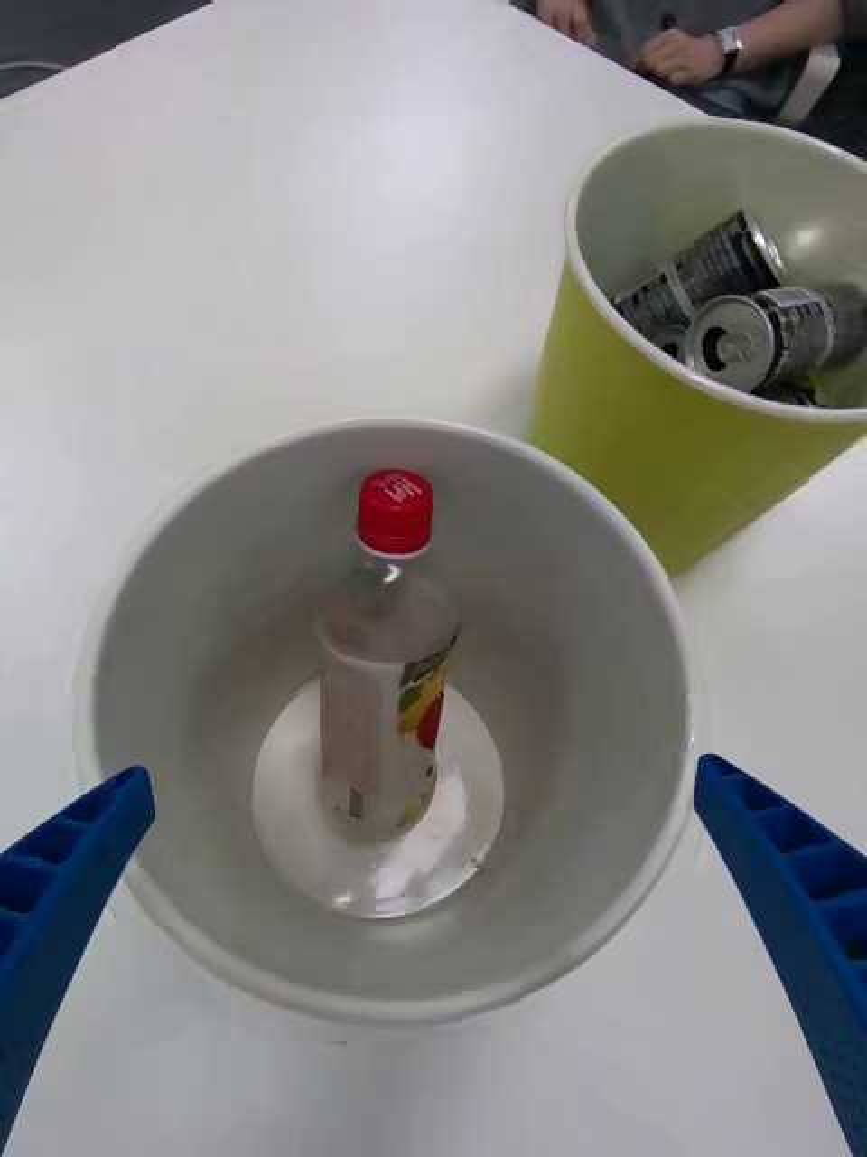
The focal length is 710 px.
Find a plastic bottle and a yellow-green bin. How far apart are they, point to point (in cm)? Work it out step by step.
Plastic bottle: at (387, 648), depth ~ 31.4 cm
Yellow-green bin: at (687, 463), depth ~ 35.4 cm
Difference in the image plane ~ 17.2 cm
Depth difference = 35.4 - 31.4 = 4.0 cm
Total distance = sqrt(difference in the image plane**2 + depth difference**2) = sqrt(17.2**2 + 4.0**2) = 17.7 cm
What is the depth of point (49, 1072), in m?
0.360
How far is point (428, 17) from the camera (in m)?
0.817
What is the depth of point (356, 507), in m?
0.312
